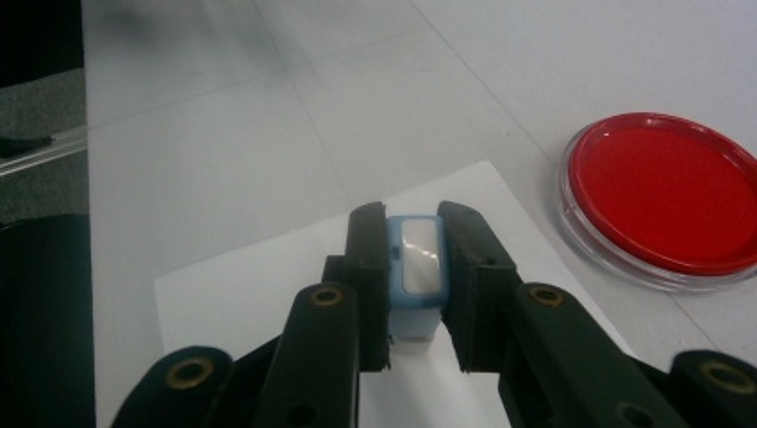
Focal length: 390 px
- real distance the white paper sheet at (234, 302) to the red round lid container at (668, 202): 170 millimetres.
